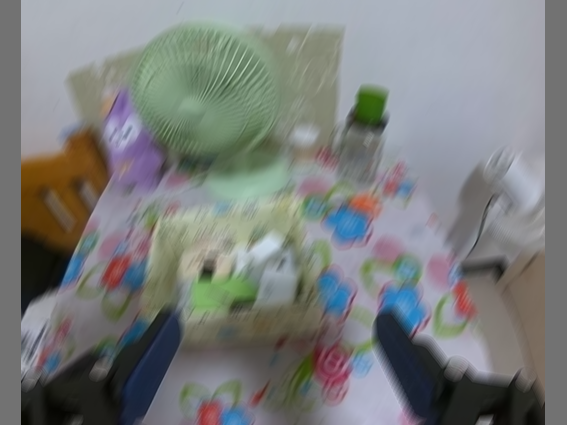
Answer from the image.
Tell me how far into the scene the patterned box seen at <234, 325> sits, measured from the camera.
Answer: 26.4 centimeters
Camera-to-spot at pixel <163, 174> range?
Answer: 57.8 centimeters
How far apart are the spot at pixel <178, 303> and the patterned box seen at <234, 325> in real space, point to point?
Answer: 11.6 centimeters
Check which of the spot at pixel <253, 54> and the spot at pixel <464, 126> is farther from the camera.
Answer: the spot at pixel <464, 126>
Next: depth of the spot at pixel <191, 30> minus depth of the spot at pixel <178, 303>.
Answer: -7.8 centimeters
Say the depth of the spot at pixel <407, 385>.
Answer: 7.2 centimeters
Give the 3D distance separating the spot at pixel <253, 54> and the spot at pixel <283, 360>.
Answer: 37.2 centimeters
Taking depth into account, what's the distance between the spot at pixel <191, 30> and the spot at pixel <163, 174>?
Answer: 38.2 centimeters
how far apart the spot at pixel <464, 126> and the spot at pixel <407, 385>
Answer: 72.4 centimeters
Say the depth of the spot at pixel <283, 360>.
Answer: 30.2 centimeters
